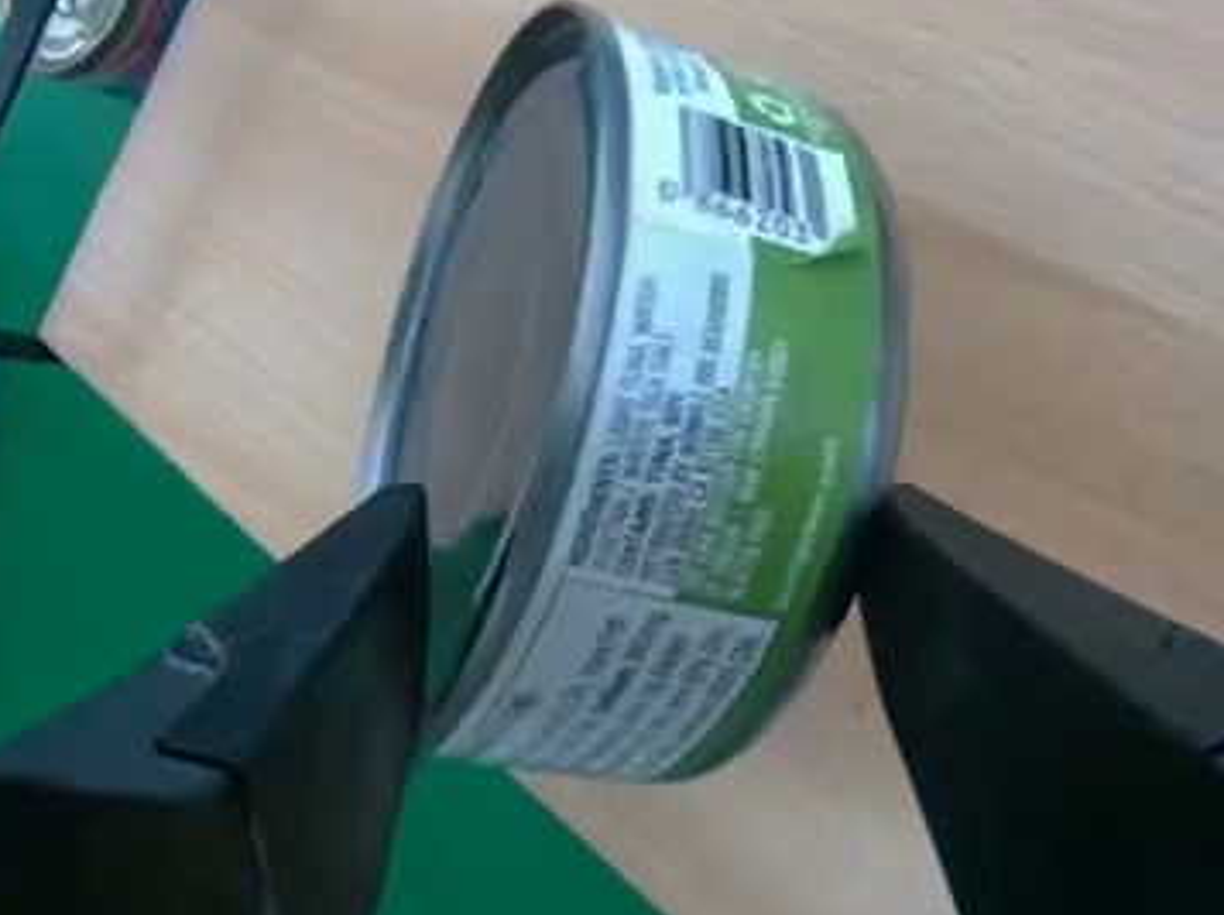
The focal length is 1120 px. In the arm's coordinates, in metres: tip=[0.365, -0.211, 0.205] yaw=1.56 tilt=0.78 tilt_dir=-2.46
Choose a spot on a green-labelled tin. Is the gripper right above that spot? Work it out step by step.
Green-labelled tin: at (653, 430)
Where the gripper would land: (670, 542)
Offset right in the image ≈ 0.007 m
Offset up in the image ≈ 0.009 m
Image right, in the arm's axes = (cos(yaw), sin(yaw)) = (cos(1.56), sin(1.56)) = (0.011, 1.000)
Image up, in the arm's axes = (-sin(yaw), cos(yaw)) = (-1.000, 0.011)
Move = offset right × image right + offset up × image up = 0.007 × (0.011, 1.000) + 0.009 × (-1.000, 0.011) = (-0.009, 0.007) m
Target = tip + move = (0.365, -0.211) + (-0.009, 0.007) = (0.356, -0.204) m
Length of the move = √((-0.009)² + 0.007²) = 0.011 m
Lined up (within 0.02 m)? 0.011 < 0.02, so yes
